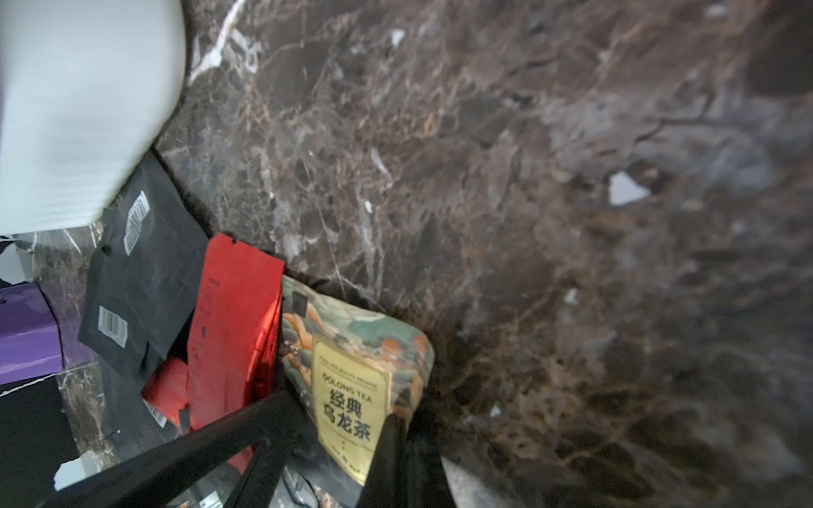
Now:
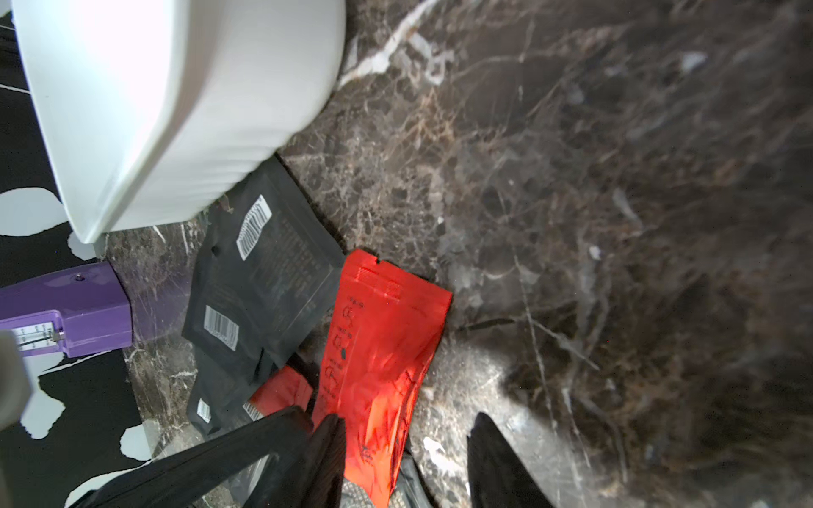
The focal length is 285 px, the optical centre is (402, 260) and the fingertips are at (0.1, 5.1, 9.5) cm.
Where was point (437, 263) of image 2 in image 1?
[274, 235]
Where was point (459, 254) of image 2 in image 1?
[287, 224]
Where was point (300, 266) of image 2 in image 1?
[172, 254]
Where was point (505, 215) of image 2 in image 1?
[311, 183]
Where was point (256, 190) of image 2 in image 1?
[138, 186]
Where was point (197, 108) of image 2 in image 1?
[8, 97]
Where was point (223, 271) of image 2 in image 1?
[113, 269]
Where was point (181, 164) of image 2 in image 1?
[27, 155]
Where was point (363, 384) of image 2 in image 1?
[220, 359]
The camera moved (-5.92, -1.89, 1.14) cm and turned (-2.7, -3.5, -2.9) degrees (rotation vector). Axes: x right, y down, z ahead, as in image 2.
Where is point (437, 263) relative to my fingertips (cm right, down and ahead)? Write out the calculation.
Same point in image 1: (274, 235)
Lens distortion: small
Without the rotation = (274, 235) rotated by (2.7, 3.5, 2.9) degrees = (295, 216)
Shift in x = 295 - 437 = -142 px
Pixels from centre = 295 - 402 = -107 px
Depth = (focal length * move right - pixels from centre * move ahead) / shift = (285 * (-5.92) - (-107) * 1.14) / (-142) = (-1687.2 - (-121.98)) / (-142) = -1565.22 / (-142) = 11.0 cm
Right of the camera = (x - centre x) * depth / focal length = (437 - 402) * 11.0 / 285 = 1.4 cm
Down from the camera = (y - centre y) * depth / focal length = (263 - 260) * 11.0 / 285 = 0.1 cm
Offset = (right, down, depth) - fingertips = (1.4, 0.1, 11.0) - (0.1, 5.1, 9.5) = (1.3, -5.0, 1.5) cm
Between the fingers? no
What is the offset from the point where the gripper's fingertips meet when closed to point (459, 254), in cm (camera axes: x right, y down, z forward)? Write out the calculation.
Same point in image 1: (287, 224)
Lens distortion: small
Without the rotation = (287, 224) rotated by (2.7, 3.5, 2.9) degrees = (308, 206)
Shift in x = 308 - 459 = -151 px
Pixels from centre = 308 - 402 = -94 px
Depth = (focal length * move right - pixels from centre * move ahead) / shift = (285 * (-5.92) - (-94) * 1.14) / (-151) = (-1687.2 - (-107.16)) / (-151) = -1580.04 / (-151) = 10.5 cm
Right of the camera = (x - centre x) * depth / focal length = (459 - 402) * 10.5 / 285 = 2.1 cm
Down from the camera = (y - centre y) * depth / focal length = (254 - 260) * 10.5 / 285 = -0.2 cm
Offset = (right, down, depth) - fingertips = (2.1, -0.2, 10.5) - (0.1, 5.1, 9.5) = (2.0, -5.3, 1.0) cm
Between the fingers? no
